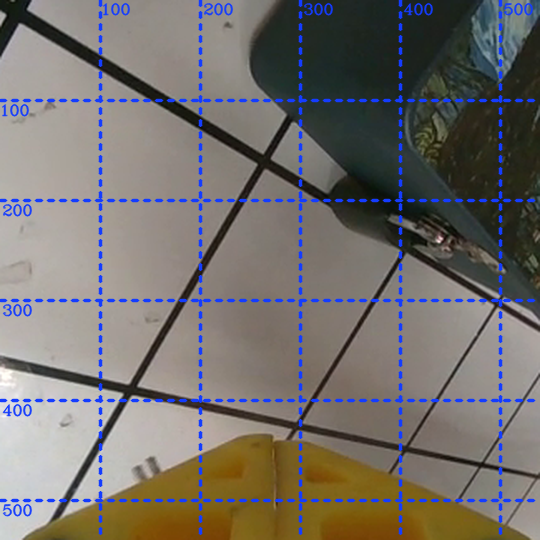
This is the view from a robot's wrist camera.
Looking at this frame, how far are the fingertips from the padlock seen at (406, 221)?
The distance separating the padlock seen at (406, 221) from the fingertips is 6 in.
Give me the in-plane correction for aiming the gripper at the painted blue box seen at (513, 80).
For a straight-on approach to the painted blue box seen at (513, 80), shift the end effector 3 in to the right and 1 in up.
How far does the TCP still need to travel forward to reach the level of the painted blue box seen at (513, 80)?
The gripper's remaining advance to be level with the painted blue box seen at (513, 80) is 4 in.
